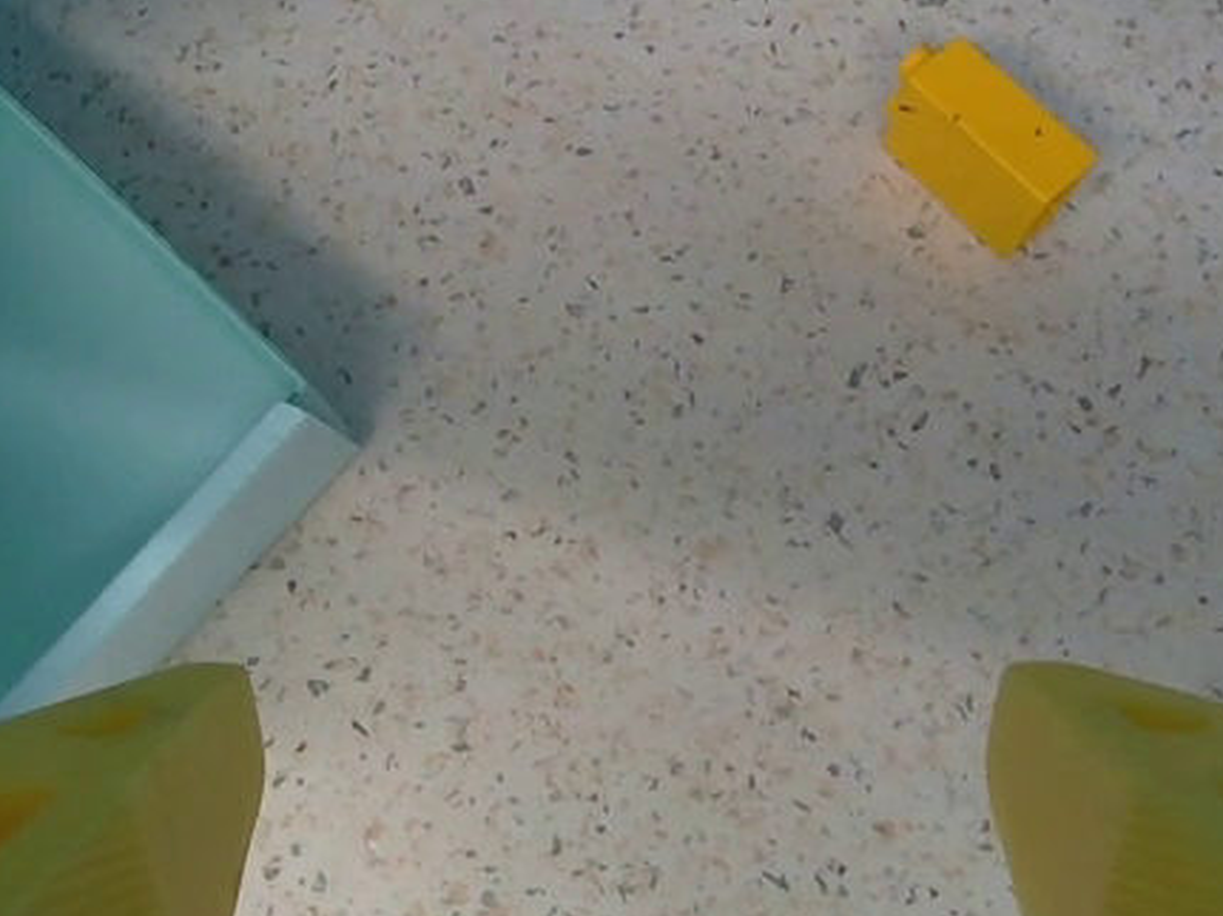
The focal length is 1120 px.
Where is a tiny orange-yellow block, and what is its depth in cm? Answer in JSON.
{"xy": [965, 129], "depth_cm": 22.3}
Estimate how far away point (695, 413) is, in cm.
23.9
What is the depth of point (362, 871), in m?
0.21
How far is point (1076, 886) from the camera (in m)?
0.08
